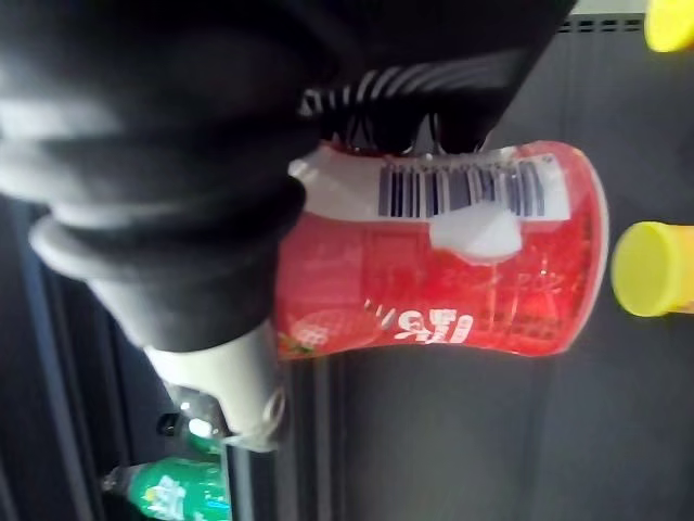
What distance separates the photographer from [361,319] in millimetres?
81

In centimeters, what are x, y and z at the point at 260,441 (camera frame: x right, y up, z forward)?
(-2.0, -4.3, 8.4)

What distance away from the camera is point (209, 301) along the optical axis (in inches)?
2.31

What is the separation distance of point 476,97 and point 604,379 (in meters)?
0.485

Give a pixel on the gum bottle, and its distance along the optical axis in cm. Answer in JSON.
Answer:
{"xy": [457, 281], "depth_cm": 8.0}

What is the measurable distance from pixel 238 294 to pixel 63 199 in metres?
0.029

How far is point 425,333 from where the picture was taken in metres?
0.088

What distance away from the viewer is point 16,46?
0.033m

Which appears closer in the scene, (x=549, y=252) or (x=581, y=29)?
(x=549, y=252)

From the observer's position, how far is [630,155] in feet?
1.241

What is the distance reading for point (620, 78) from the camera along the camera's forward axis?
375 mm

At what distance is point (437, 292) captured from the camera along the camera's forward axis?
0.081 m

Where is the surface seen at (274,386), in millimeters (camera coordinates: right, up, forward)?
(-15, -27, 79)

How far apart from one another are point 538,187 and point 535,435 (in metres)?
0.487

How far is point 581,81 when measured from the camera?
386mm

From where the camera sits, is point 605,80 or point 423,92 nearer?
point 423,92

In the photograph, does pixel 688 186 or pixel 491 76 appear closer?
pixel 491 76

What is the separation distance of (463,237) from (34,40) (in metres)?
0.078
